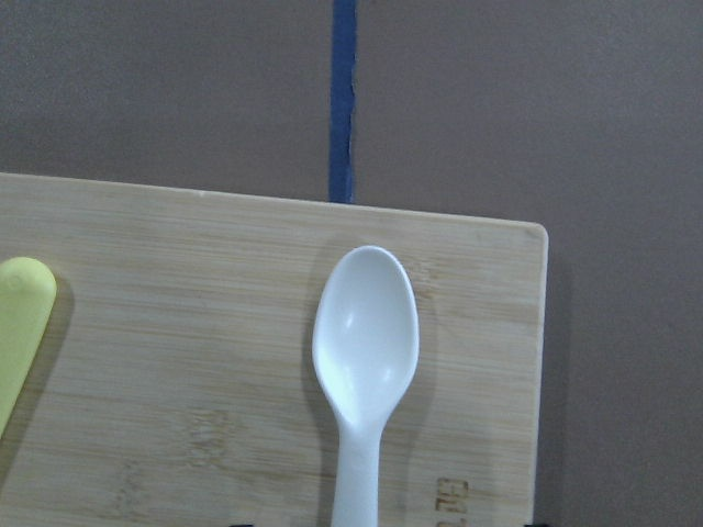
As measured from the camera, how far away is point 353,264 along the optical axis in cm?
16.4

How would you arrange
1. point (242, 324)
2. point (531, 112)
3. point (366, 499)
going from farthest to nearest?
point (531, 112) > point (242, 324) > point (366, 499)

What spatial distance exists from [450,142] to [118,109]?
12.9 cm

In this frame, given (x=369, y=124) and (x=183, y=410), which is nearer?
(x=183, y=410)

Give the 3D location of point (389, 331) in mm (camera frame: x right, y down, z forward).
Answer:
(12, 20, 162)

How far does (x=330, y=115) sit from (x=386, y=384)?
0.103 meters

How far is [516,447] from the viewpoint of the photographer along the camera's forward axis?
0.163 meters

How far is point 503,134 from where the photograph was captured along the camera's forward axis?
0.192 metres

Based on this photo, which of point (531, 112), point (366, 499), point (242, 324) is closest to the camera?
point (366, 499)

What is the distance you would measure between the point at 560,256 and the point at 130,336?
15.4 cm

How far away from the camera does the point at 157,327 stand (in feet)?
0.566

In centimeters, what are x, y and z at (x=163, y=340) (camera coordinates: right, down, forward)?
(-6.3, 2.5, 17.2)

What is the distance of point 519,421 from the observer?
6.46 inches

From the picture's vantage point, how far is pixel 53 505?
16.6cm

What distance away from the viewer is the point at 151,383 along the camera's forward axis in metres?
0.170

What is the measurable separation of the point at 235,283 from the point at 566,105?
0.139 m

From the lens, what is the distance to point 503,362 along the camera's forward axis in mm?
167

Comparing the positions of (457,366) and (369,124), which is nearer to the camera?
(457,366)

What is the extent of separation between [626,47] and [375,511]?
0.624 feet

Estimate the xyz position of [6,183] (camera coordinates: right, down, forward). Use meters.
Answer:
(-0.123, -0.029, 0.181)

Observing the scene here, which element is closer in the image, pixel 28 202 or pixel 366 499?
pixel 366 499

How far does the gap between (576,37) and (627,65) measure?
2.2cm

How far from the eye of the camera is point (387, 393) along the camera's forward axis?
0.157 m
